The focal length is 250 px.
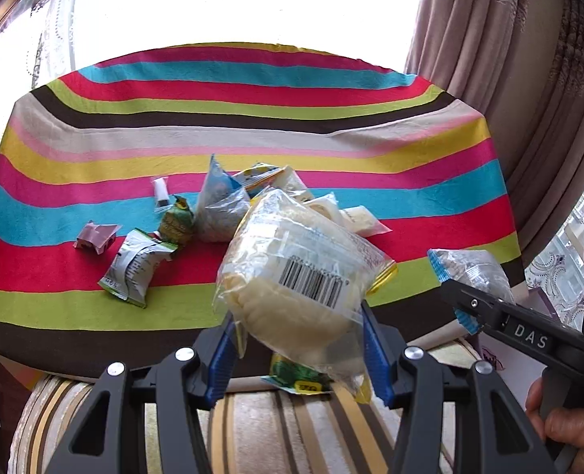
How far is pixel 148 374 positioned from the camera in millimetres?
67

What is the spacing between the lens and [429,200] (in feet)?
1.185

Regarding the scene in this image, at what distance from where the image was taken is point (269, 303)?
0.302 feet

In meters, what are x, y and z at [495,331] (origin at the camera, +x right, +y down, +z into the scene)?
(0.108, 0.050, 0.091)

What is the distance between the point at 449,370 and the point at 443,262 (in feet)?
0.431

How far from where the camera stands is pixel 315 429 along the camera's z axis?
0.388 feet

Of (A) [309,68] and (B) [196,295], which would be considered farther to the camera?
(A) [309,68]

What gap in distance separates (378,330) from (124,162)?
393 mm

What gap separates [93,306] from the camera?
0.170 m

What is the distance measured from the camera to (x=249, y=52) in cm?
45.6

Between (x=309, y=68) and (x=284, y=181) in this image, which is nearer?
(x=284, y=181)

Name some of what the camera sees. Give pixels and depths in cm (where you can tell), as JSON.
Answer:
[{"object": "clear pale-cream snack bag", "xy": [294, 278]}, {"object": "surface cloth", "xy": [262, 113], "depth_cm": 44.6}]

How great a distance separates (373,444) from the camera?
10.2cm

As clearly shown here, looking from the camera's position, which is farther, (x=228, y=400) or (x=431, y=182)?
(x=431, y=182)

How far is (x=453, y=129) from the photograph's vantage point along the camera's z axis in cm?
36.3

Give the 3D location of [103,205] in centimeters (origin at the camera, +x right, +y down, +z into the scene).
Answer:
(-24.6, -4.3, 25.4)

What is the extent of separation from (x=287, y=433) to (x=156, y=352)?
0.385 feet

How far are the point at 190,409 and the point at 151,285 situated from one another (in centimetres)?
17.9
